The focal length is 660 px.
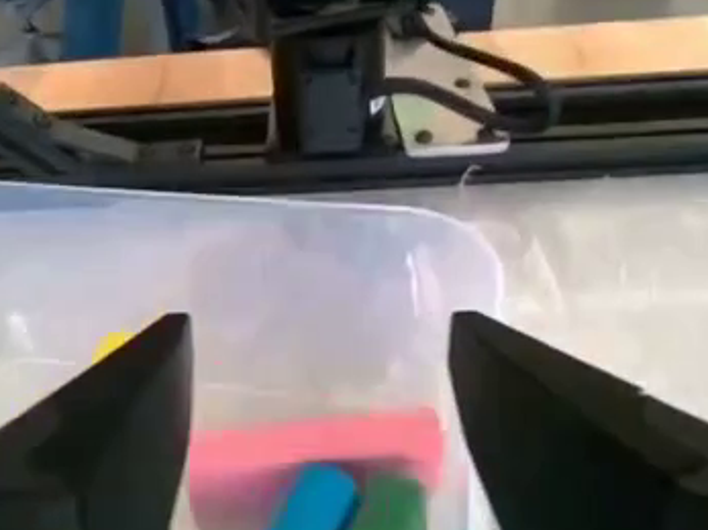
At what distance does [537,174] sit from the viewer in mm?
344

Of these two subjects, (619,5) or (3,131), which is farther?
(619,5)

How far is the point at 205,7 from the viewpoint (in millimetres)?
1899

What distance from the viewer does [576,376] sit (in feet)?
0.28

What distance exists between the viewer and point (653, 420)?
0.244 ft

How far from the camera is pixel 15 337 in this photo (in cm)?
25.7

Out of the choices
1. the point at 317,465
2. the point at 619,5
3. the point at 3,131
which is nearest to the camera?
the point at 317,465

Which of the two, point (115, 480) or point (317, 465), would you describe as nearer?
point (115, 480)

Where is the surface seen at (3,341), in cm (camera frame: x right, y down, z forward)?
(-14.4, 3.2, 25.6)

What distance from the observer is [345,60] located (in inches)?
11.85

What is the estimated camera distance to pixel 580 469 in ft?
0.25

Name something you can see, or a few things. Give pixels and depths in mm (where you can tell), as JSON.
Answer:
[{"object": "pink bar", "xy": [315, 441], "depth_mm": 189}, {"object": "bin", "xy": [213, 284]}]

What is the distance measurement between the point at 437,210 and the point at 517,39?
0.656 feet

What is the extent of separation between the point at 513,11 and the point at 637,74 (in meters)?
2.30

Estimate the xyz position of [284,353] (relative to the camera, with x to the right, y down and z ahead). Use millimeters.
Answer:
(-27, 33, 251)

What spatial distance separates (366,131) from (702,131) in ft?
0.54

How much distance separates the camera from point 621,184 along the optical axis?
34.9 centimetres

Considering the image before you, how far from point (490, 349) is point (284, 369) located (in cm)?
16.4
